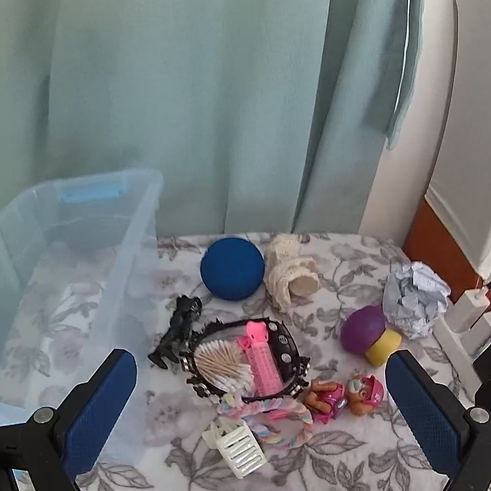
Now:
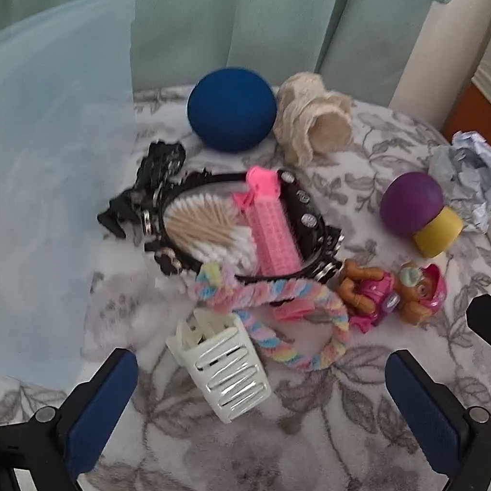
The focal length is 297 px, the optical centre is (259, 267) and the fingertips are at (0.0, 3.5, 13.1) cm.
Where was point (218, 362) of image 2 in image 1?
[234, 445]
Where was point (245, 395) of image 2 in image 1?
[251, 462]
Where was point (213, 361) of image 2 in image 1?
[231, 444]
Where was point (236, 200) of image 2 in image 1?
[239, 343]
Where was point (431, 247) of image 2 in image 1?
[376, 360]
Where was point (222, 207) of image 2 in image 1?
[230, 349]
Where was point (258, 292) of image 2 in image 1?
[255, 407]
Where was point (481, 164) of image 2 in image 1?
[418, 289]
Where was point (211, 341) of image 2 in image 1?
[230, 434]
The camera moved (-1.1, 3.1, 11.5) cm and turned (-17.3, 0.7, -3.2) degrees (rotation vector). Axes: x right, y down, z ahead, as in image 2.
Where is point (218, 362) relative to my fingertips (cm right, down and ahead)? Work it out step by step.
In image 1: (234, 445)
Lens distortion: too large to triangulate
Estimated depth ~ 12.2 cm
Right of the camera ~ -1.7 cm
Down from the camera ~ 4.1 cm
From the fingertips = (right, down, depth) - fingertips = (-1.7, 4.1, 12.2) - (0.0, 3.5, 13.1) = (-1.7, 0.6, -0.9) cm
Is that point where the fingertips would close? yes
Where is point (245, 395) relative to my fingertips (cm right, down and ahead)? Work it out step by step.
In image 1: (251, 462)
Lens distortion: too large to triangulate
Estimated depth ~ 13.3 cm
Right of the camera ~ -0.6 cm
Down from the camera ~ 6.1 cm
From the fingertips = (right, down, depth) - fingertips = (-0.6, 6.1, 13.3) - (0.0, 3.5, 13.1) = (-0.6, 2.6, 0.2) cm
Is that point where the fingertips would close? no
